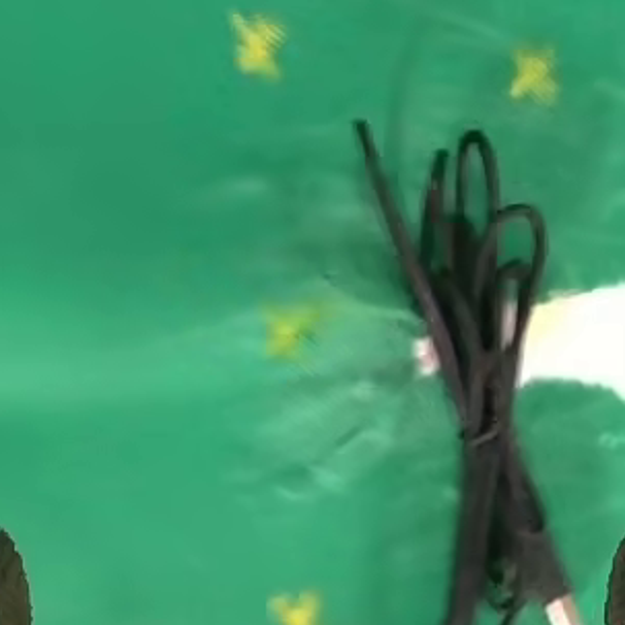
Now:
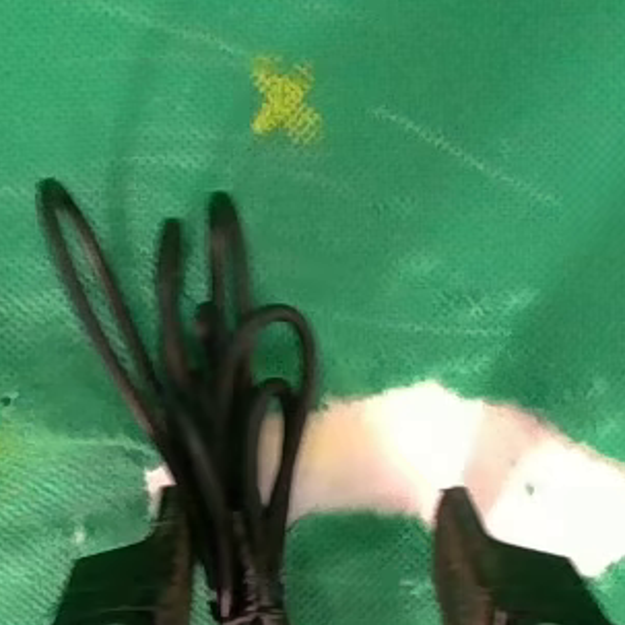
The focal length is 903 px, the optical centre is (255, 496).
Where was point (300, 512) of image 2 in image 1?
[527, 377]
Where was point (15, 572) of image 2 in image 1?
[313, 413]
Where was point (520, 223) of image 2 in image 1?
out of view
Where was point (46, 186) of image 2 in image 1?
[361, 125]
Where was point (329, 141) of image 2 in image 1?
[563, 104]
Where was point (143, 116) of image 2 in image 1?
[435, 79]
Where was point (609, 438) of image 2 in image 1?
out of view
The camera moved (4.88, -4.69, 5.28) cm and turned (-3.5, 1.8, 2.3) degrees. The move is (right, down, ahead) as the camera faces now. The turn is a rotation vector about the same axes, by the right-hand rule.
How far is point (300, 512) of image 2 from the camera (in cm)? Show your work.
In image 1: (527, 377)
Lens distortion: small
Without the rotation = (527, 377) rotated by (3.5, -1.8, -2.3) degrees = (493, 311)
Disparity in y = 311 - 512 = -201 px
Pixels from centre = 311 - 496 = -185 px
Depth = (focal length * move down - pixels from centre * move ahead) / disparity = (903 * (-4.69) - (-185) * 5.28) / (-201) = (-4235.07 - (-976.8)) / (-201) = -3258.27 / (-201) = 16.2 cm
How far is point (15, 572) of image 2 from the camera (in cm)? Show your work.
In image 1: (313, 413)
Lens distortion: small
Without the rotation = (313, 413) rotated by (3.5, -1.8, -2.3) degrees = (280, 355)
Disparity in x = 280 - 15 = 265 px
Pixels from centre = 280 - 255 = 25 px
Depth = (focal length * move right - pixels from centre * move ahead) / disparity = (903 * 4.88 - 25 * 5.28) / 265 = (4406.64 - 132) / 265 = 4274.64 / 265 = 16.1 cm
